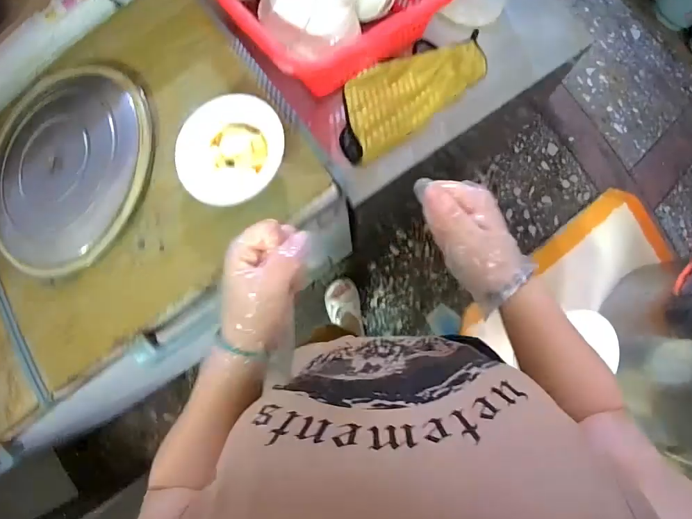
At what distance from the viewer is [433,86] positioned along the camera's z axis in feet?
2.455

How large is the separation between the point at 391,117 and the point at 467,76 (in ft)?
0.585

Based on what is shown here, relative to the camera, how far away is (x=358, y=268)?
58.40 inches

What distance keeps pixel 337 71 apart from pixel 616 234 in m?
0.707

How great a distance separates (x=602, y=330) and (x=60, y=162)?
100.3 cm

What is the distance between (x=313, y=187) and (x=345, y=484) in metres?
0.501

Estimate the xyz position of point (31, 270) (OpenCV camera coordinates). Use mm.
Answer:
(-586, 33, 642)

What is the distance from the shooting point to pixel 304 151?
667mm

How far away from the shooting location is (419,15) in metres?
0.684

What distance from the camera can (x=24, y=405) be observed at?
2.027 feet

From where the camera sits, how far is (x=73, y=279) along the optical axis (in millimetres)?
645

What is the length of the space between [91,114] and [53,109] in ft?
0.340

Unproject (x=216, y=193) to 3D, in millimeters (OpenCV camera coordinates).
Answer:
(-201, -101, 638)

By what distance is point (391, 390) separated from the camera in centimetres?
30.7

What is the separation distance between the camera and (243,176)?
651 mm

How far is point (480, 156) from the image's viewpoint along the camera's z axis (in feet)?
4.889

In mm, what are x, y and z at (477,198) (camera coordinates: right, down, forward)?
(110, -50, 344)

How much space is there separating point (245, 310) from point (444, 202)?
18.1cm
